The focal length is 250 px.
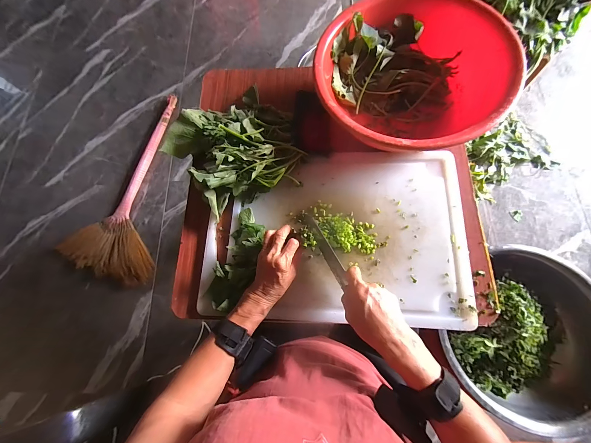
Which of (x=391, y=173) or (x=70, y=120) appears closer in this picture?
(x=391, y=173)

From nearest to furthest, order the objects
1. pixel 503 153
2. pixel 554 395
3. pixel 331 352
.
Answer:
pixel 331 352
pixel 554 395
pixel 503 153

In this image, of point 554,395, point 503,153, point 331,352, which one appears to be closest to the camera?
point 331,352

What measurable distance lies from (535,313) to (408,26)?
63.3cm

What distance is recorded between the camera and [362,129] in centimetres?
42.1

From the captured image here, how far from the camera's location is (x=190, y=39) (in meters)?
1.196

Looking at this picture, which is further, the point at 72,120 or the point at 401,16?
the point at 72,120

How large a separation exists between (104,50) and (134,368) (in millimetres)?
1329

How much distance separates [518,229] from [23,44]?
2142 millimetres

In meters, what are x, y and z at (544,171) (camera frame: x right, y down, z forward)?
(0.947, -0.191, 0.957)

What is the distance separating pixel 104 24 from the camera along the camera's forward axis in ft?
3.891

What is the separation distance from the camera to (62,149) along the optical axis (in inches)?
38.13

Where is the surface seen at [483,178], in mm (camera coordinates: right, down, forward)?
(684, -156, 917)

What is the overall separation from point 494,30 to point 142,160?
1.102 meters

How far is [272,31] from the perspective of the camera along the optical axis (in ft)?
3.970

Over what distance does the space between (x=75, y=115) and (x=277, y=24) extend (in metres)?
0.987

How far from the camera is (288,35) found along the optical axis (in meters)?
1.209

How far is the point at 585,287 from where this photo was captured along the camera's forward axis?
0.500m

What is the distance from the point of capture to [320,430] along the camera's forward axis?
0.249 m

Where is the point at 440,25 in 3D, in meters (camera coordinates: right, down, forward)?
(0.287, -0.389, 0.497)

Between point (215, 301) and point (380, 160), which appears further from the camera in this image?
point (380, 160)

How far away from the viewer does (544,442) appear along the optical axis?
2.460ft

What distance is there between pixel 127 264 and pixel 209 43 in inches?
41.81
